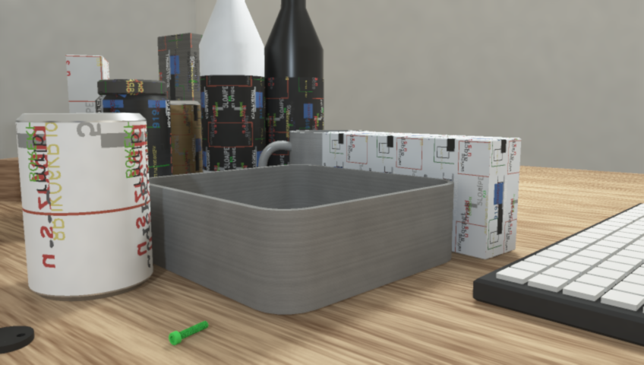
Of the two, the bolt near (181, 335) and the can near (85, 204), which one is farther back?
the can

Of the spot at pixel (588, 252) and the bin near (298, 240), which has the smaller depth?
the bin near (298, 240)

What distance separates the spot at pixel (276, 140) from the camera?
about 64.4 centimetres

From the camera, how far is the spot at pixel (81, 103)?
about 65.4 centimetres

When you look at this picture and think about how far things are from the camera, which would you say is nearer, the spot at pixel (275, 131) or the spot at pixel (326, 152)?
the spot at pixel (326, 152)

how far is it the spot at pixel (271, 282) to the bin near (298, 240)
about 2.8 centimetres

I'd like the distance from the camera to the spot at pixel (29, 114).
about 29.9 centimetres

